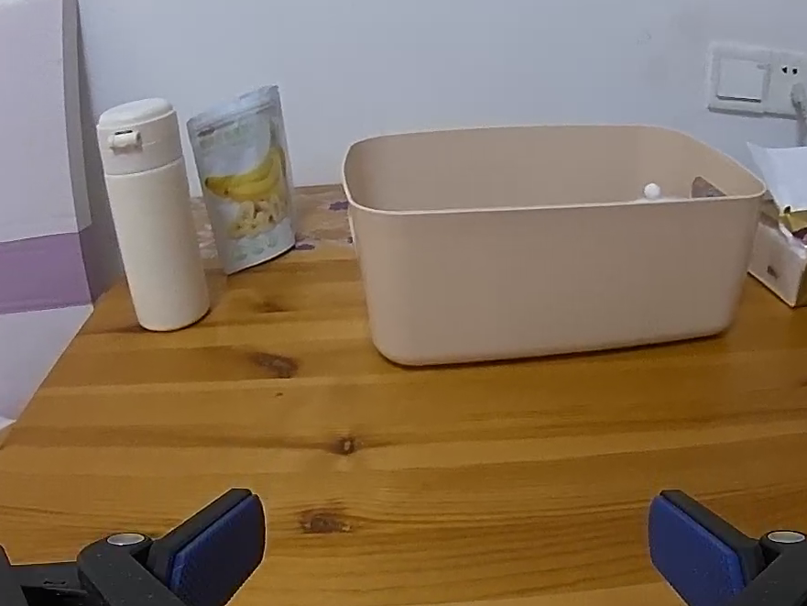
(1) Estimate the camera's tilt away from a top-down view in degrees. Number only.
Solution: 62
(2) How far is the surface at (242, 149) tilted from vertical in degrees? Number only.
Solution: 9
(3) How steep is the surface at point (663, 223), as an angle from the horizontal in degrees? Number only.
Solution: 85
